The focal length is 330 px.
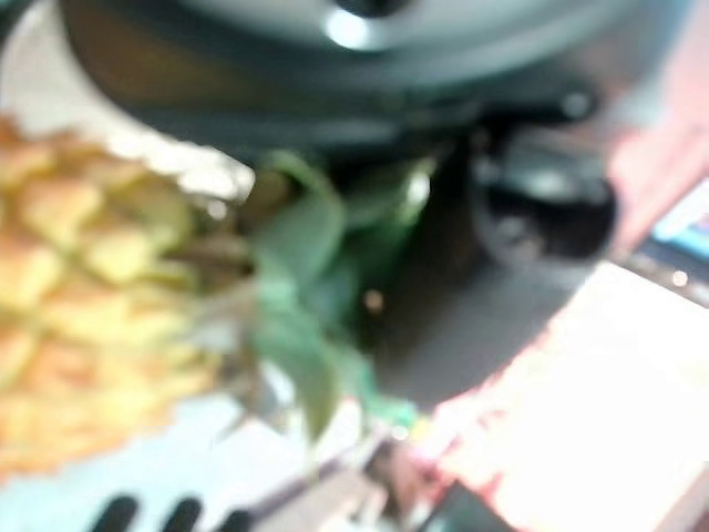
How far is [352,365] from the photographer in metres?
0.094

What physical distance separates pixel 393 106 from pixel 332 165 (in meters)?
0.017

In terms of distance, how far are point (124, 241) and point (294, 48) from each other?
0.197ft

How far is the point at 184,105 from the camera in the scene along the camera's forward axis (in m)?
0.096

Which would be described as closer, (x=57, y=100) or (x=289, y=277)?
(x=289, y=277)

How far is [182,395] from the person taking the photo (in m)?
0.091

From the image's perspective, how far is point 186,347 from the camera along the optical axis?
89mm

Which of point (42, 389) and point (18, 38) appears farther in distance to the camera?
point (18, 38)

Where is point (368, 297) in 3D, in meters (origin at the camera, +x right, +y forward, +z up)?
(0.000, 0.090, -0.005)

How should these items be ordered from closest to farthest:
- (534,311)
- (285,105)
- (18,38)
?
(534,311) < (285,105) < (18,38)

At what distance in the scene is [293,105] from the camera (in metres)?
0.095

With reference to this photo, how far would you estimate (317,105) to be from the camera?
86mm

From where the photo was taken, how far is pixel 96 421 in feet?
0.365

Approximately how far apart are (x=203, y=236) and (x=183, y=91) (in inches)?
1.90

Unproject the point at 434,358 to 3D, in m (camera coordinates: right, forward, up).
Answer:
(0.016, 0.082, -0.019)

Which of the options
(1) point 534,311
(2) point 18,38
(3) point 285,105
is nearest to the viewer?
(1) point 534,311

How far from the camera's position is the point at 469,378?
0.277 ft

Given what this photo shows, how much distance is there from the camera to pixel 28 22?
0.492 feet

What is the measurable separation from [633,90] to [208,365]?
145mm

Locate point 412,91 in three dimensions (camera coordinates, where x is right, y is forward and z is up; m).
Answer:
(0.012, 0.089, 0.050)

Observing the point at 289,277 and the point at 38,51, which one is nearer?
the point at 289,277

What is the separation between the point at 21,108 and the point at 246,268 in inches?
7.65
